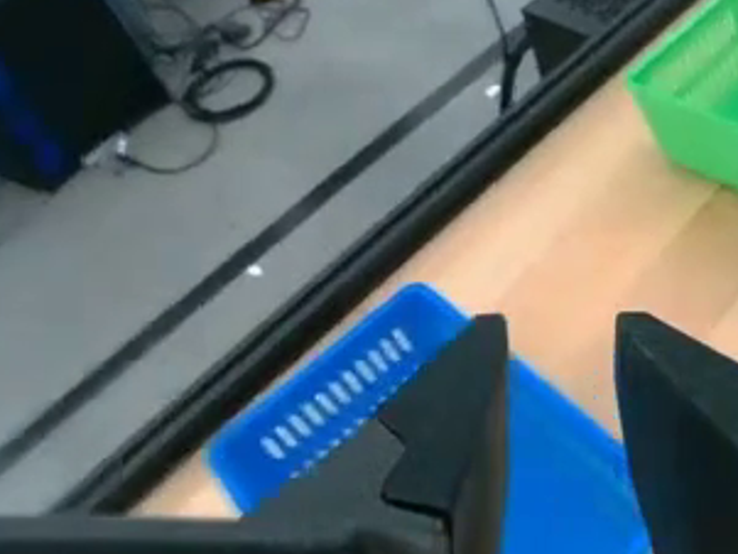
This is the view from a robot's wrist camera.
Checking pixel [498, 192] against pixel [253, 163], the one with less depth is pixel [498, 192].
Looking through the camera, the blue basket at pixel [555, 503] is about 31.7 centimeters away.
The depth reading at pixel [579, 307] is 37.8 centimeters.
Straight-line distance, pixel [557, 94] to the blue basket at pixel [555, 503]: 25.0 centimeters.
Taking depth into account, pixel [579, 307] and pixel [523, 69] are 129.6 centimeters apart.
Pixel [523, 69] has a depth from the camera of 157.9 centimeters.
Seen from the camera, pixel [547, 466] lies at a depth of 32.4 centimeters.
